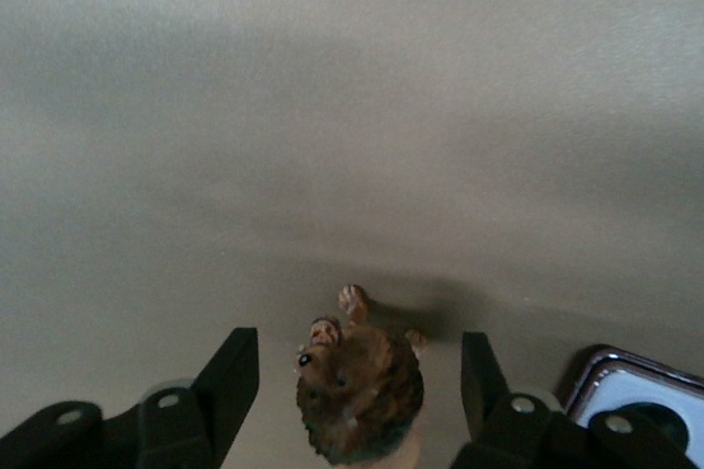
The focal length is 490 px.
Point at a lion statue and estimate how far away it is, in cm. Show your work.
Location: (360, 392)
Edges: (296, 384), (423, 386)
Apparent size = √((423 - 296)² + (386 - 384)²) = 127 px
Actual size ≈ 3.4 cm
Depth = focal length × actual size / apparent size = 490 × 3.4 / 127 = 13.1 cm
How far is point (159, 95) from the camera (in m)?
0.18
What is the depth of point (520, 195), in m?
0.17
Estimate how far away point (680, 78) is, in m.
0.16
